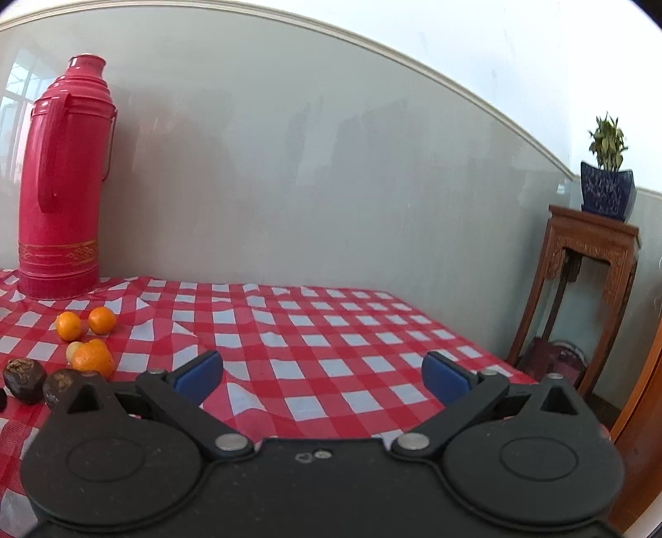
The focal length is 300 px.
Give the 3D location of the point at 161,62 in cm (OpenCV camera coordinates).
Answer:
(-29.3, -39.2, 38.9)

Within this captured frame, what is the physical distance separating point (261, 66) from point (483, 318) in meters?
0.914

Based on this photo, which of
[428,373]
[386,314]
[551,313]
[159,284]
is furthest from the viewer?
[551,313]

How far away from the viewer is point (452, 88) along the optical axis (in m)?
0.615

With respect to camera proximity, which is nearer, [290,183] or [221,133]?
[221,133]

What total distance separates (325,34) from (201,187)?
40.2 cm

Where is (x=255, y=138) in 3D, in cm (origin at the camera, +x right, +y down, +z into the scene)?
(-12.4, -25.7, 50.4)

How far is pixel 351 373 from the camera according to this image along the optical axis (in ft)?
1.052

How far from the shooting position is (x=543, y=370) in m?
0.717

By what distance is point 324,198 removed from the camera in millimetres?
586

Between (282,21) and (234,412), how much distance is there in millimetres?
651

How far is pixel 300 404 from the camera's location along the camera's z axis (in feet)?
0.841

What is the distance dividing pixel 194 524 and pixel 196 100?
0.579 m

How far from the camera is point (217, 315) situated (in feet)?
1.311

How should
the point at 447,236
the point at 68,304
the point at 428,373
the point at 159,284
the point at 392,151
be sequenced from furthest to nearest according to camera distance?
the point at 447,236 > the point at 392,151 > the point at 159,284 > the point at 68,304 > the point at 428,373

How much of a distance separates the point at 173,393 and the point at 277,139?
53.4 cm

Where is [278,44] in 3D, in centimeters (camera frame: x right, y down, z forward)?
(-8.8, -45.2, 45.8)

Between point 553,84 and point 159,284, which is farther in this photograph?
point 553,84

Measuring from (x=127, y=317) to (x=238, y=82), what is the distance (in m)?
0.436

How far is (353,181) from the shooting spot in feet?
1.960

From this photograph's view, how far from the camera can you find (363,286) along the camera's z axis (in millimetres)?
676

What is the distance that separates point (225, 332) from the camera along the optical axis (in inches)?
14.24

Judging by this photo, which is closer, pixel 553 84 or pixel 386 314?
pixel 386 314
